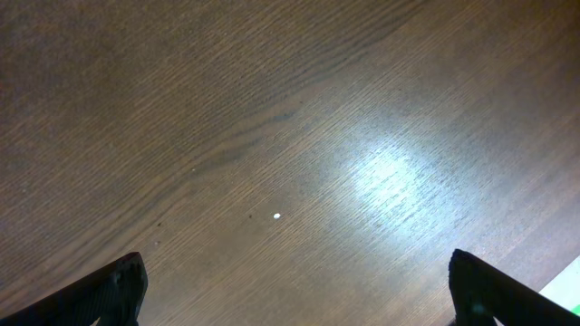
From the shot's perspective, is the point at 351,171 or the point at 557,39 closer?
the point at 351,171

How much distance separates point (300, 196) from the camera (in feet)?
0.811

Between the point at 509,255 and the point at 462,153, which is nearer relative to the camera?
the point at 462,153

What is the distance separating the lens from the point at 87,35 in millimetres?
182

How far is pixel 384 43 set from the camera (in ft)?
0.775

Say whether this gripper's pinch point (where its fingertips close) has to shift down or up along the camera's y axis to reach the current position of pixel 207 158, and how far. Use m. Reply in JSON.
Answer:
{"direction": "up", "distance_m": 0.038}

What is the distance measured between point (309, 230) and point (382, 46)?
165mm

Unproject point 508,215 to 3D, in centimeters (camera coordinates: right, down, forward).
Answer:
(24.2, 5.8, 31.9)

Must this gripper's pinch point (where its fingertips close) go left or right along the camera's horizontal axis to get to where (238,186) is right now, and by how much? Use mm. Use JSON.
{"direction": "left", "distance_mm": 38}

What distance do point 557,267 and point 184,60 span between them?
48.2cm

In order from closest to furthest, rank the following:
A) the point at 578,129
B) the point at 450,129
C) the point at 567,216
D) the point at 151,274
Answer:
the point at 151,274 → the point at 450,129 → the point at 578,129 → the point at 567,216

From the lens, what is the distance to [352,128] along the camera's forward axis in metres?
0.246

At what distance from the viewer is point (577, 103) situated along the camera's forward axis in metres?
0.309

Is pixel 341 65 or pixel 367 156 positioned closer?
pixel 341 65

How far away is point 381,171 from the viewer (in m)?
0.263

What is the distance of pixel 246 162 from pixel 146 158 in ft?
0.233

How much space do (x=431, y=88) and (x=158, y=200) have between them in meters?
0.245

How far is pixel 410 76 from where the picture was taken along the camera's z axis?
9.81 inches

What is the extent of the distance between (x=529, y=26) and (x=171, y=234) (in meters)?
0.365

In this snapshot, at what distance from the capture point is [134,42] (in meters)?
0.190

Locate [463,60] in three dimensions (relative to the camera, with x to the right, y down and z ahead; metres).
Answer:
(0.157, -0.091, 0.259)

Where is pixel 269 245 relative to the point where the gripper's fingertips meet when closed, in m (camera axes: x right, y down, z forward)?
(-0.015, 0.036, 0.155)

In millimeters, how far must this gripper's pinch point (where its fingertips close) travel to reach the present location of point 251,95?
151

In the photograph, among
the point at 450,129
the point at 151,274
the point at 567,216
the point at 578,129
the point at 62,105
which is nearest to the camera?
the point at 62,105

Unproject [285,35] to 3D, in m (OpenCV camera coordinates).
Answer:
(-0.001, -0.092, 0.214)

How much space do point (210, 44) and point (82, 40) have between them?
7.8 centimetres

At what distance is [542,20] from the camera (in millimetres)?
272
